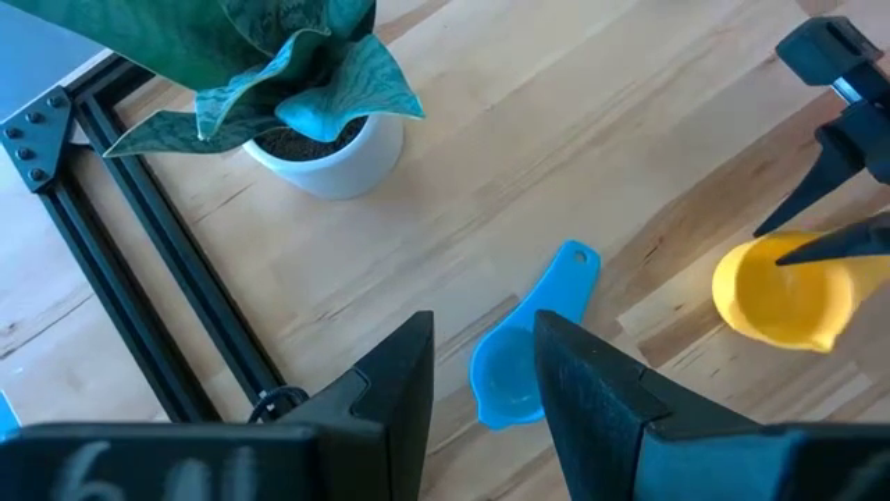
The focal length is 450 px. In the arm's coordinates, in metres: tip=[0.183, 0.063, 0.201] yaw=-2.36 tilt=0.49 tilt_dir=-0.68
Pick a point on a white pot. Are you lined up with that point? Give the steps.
White pot: at (338, 176)
Going straight down, the gripper lands at: (481, 324)
Offset right in the image: about -0.090 m
Offset up in the image: about 0.095 m
Image right, in the arm's axes = (cos(yaw), sin(yaw)) = (cos(-2.36), sin(-2.36)) = (-0.710, -0.704)
Image up, in the arm's axes = (-sin(yaw), cos(yaw)) = (0.704, -0.710)
Move = offset right * image right + offset up * image up = -0.090 * (-0.710, -0.704) + 0.095 * (0.704, -0.710) = (0.131, -0.004) m
Goal = tip + move = (0.183, 0.063) + (0.131, -0.004) = (0.314, 0.059) m
Distance to move = sqrt(0.131^2 + (-0.004)^2) = 0.131 m
Lined up (within 0.02 m)? 0.131 >= 0.02, so no
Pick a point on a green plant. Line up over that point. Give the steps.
Green plant: at (282, 63)
Going straight down, the gripper lands at: (481, 324)
Offset right in the image: about -0.062 m
Offset up in the image: about 0.082 m
Image right, in the arm's axes = (cos(yaw), sin(yaw)) = (cos(-2.36), sin(-2.36)) = (-0.710, -0.704)
Image up, in the arm's axes = (-sin(yaw), cos(yaw)) = (0.704, -0.710)
Move = offset right * image right + offset up * image up = -0.062 * (-0.710, -0.704) + 0.082 * (0.704, -0.710) = (0.102, -0.015) m
Goal = tip + move = (0.183, 0.063) + (0.102, -0.015) = (0.285, 0.048) m
Distance to move = sqrt(0.102^2 + (-0.015)^2) = 0.103 m
Lined up to begin with (within 0.02 m)? 0.103 >= 0.02, so no
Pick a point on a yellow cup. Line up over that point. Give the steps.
Yellow cup: at (789, 305)
Going straight down, the gripper lands at: (481, 324)
Offset right in the image: about 0.200 m
Offset up in the image: about 0.011 m
Image right, in the arm's axes = (cos(yaw), sin(yaw)) = (cos(-2.36), sin(-2.36)) = (-0.710, -0.704)
Image up, in the arm's axes = (-sin(yaw), cos(yaw)) = (0.704, -0.710)
Move = offset right * image right + offset up * image up = 0.200 * (-0.710, -0.704) + 0.011 * (0.704, -0.710) = (-0.134, -0.149) m
Goal = tip + move = (0.183, 0.063) + (-0.134, -0.149) = (0.049, -0.086) m
Distance to move = sqrt((-0.134)^2 + (-0.149)^2) = 0.200 m
Lined up to begin with (within 0.02 m)? 0.200 >= 0.02, so no
